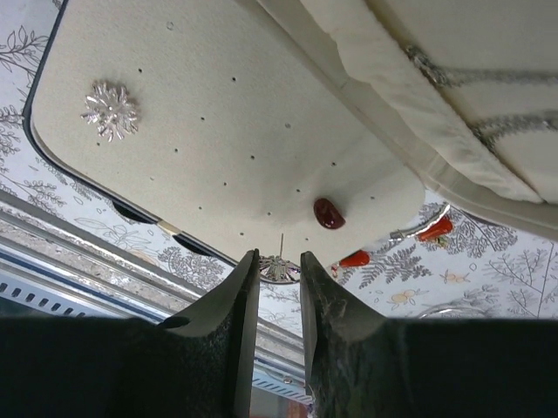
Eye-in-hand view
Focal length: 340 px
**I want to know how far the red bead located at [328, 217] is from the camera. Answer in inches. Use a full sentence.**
The camera sees the red bead located at [328, 217] at a depth of 6in.

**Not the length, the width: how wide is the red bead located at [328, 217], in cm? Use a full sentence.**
A grasp on the red bead located at [328, 217] requires a jaw opening of about 1cm.

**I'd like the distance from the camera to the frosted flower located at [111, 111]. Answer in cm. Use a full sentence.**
The depth of the frosted flower located at [111, 111] is 13cm.

